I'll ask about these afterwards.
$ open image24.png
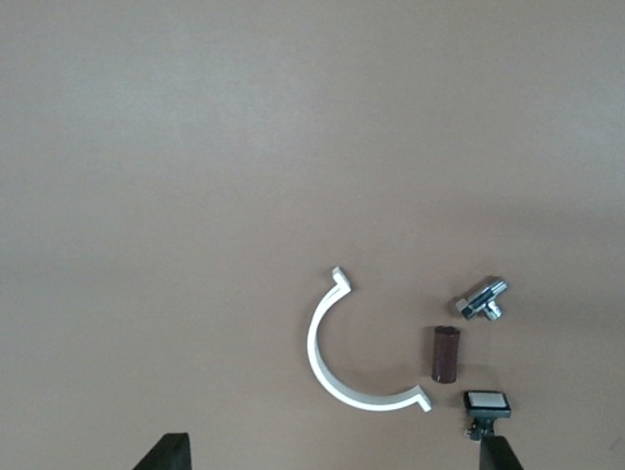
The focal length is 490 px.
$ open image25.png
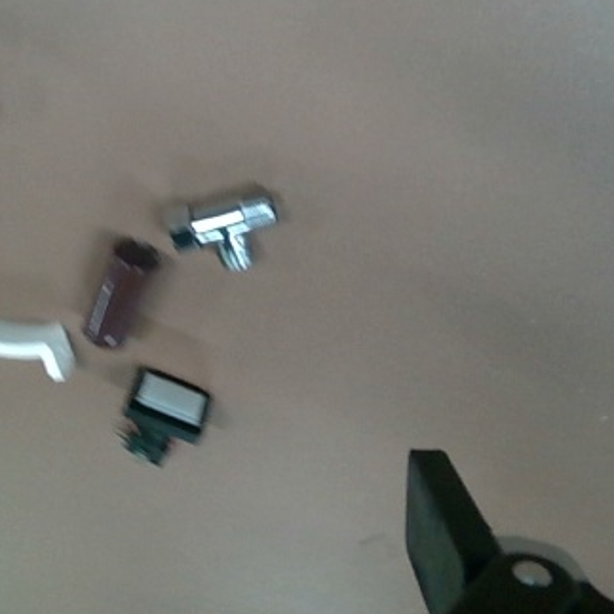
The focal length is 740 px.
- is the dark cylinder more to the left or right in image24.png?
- right
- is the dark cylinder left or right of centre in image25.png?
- left
